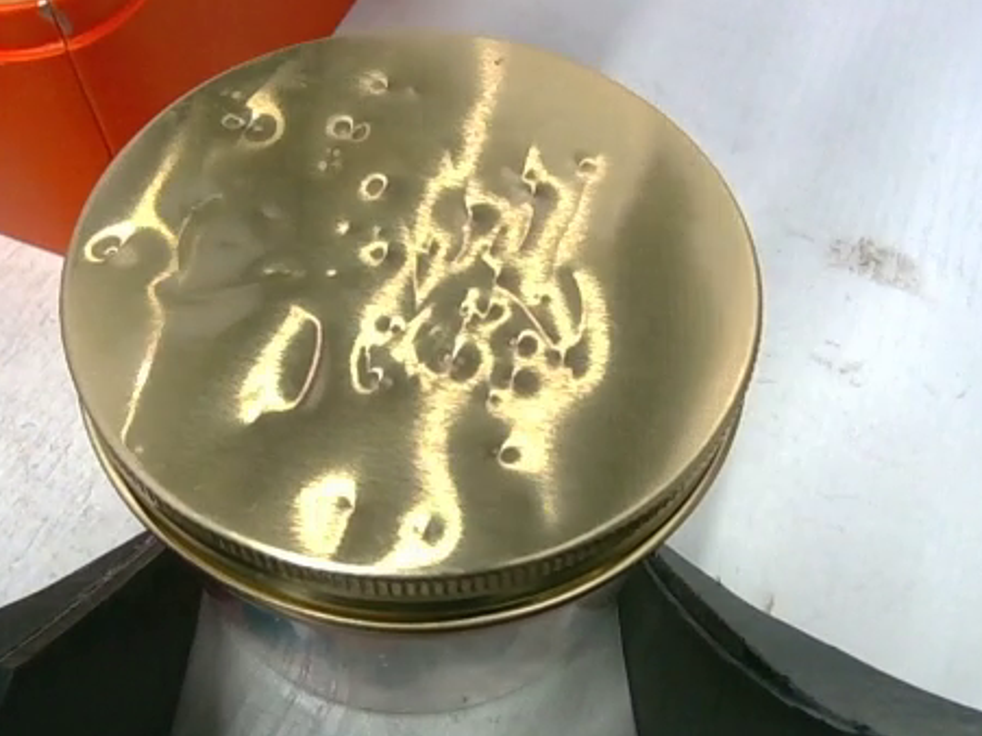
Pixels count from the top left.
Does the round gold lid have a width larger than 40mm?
yes

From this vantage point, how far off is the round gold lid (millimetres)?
The camera is 97mm from the round gold lid.

